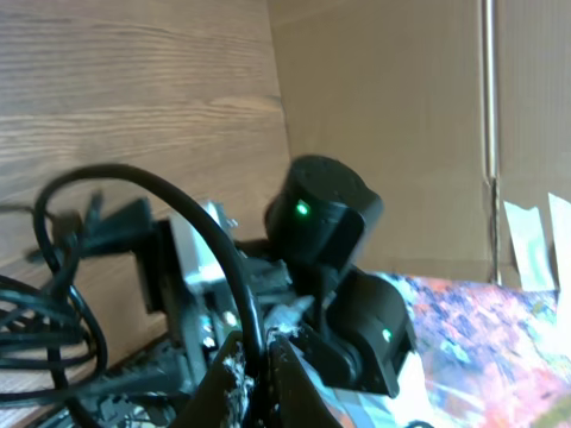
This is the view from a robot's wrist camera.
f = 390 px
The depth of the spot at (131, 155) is 58 centimeters.
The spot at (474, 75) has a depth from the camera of 72 centimeters.
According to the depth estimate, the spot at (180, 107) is 66 centimeters from the camera.
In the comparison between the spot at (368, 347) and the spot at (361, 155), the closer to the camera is the spot at (368, 347).
